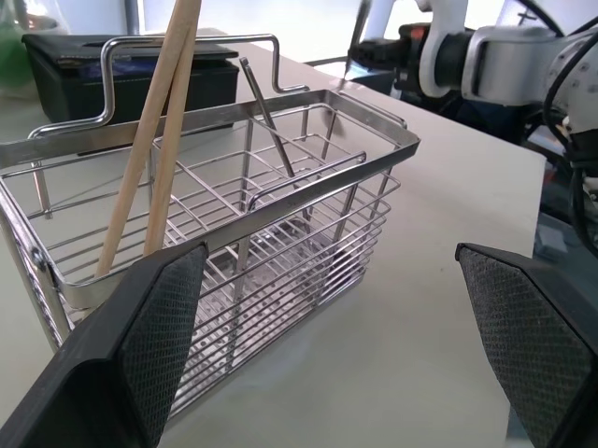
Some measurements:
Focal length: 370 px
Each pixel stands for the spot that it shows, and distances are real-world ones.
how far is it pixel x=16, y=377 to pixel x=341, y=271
Roughly 211 mm.
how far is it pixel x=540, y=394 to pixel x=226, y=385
Roughly 195 mm.
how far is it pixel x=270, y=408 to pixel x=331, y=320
Roughly 81 mm.
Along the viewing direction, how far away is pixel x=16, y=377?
Roughly 209 mm.
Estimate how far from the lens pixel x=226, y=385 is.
Roughly 227 mm.
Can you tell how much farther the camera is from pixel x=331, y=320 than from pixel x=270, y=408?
Roughly 57 mm.
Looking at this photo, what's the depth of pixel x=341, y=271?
Roughly 274 mm.
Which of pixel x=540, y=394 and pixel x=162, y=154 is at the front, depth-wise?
Pixel x=540, y=394.
